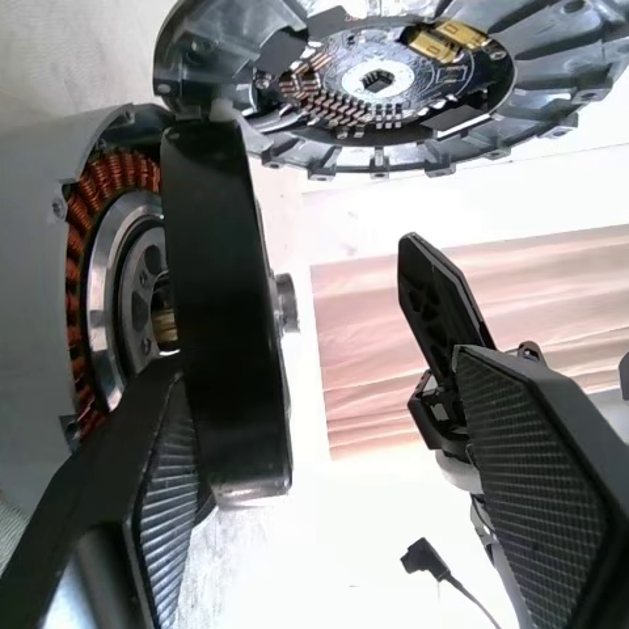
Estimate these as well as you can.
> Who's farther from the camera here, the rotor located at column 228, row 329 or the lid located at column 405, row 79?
the lid
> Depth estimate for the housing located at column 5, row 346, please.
79 mm
